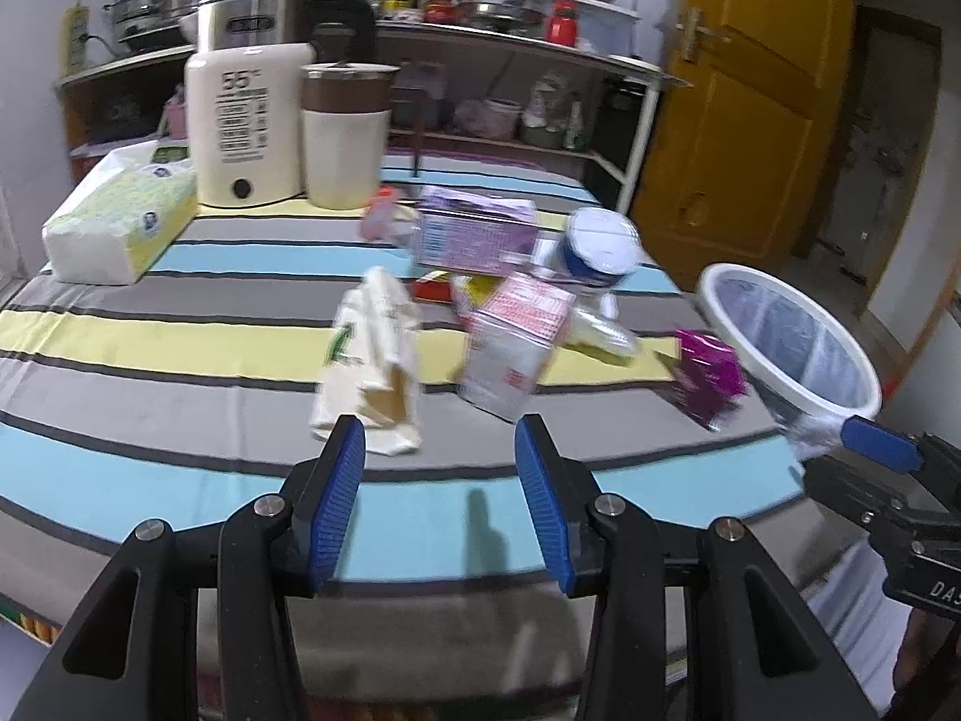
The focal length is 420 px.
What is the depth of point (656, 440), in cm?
19.7
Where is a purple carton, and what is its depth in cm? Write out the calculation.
Position in the image: (465, 231)
Endpoints: (418, 224), (534, 241)
Size in the image = √((534 − 418)² + (241 − 224)²) = 117 px
Physical size ≈ 6.8 cm
Depth = focal length × physical size ÷ size in the image = 420 × 6.8 ÷ 117 = 24.4 cm
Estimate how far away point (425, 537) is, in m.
0.15
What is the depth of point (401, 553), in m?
0.14
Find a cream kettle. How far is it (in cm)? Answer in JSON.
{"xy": [242, 77], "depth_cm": 30.0}
